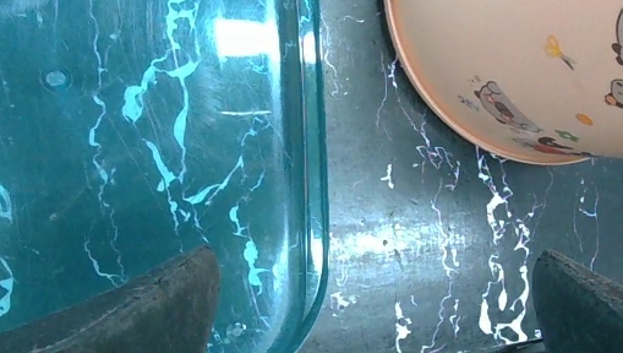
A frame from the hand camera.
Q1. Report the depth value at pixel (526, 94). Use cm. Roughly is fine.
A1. 24 centimeters

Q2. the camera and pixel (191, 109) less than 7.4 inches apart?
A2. no

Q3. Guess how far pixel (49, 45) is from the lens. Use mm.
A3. 312 millimeters

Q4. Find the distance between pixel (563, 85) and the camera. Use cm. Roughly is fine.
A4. 21 centimeters

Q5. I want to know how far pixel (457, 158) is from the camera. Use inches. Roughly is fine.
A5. 14 inches

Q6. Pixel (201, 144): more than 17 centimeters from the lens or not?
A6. yes

